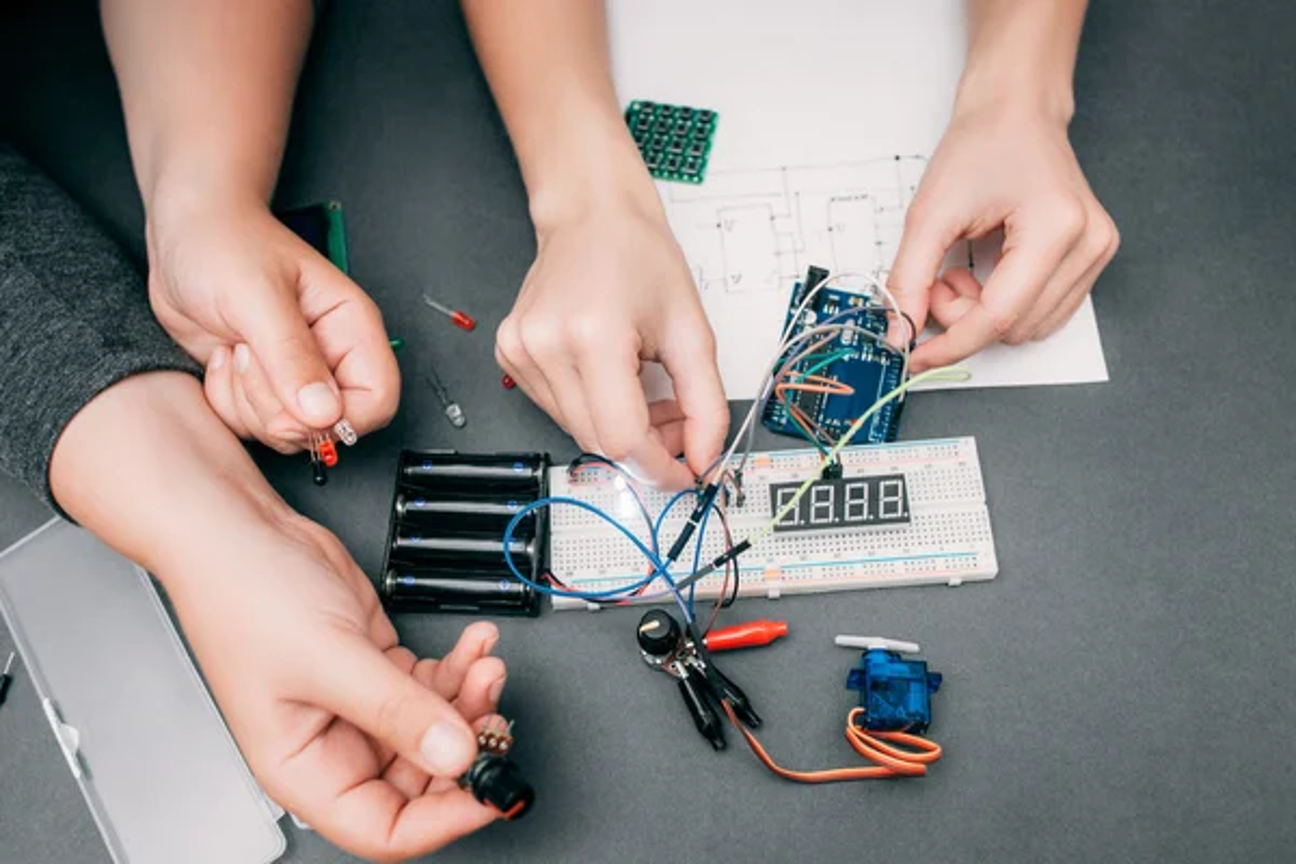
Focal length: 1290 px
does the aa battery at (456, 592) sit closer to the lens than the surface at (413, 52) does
yes
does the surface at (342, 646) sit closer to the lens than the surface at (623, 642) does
yes
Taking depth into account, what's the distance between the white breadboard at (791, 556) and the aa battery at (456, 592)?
123 millimeters
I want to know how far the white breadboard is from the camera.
471 millimeters
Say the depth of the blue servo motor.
445 millimeters
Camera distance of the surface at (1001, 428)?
486 millimeters
